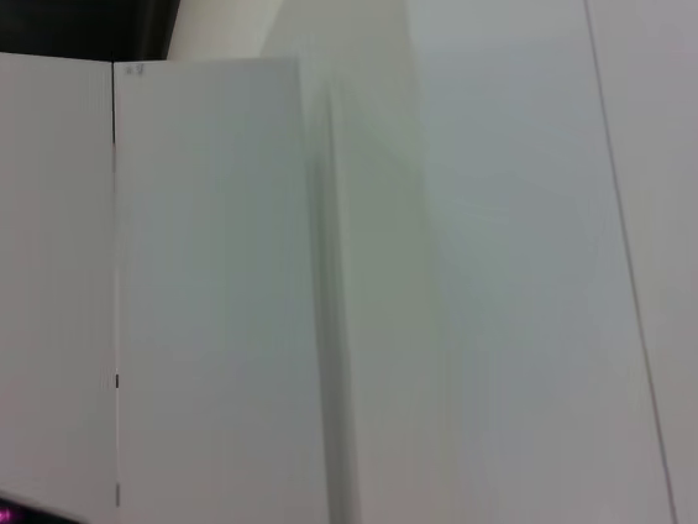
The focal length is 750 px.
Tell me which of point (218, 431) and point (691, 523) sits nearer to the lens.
point (691, 523)

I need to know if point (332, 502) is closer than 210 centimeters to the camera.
yes

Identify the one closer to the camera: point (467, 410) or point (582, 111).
point (582, 111)

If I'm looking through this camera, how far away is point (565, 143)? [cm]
74.9

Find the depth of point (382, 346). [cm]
119.1

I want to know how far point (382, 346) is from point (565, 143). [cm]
53.5

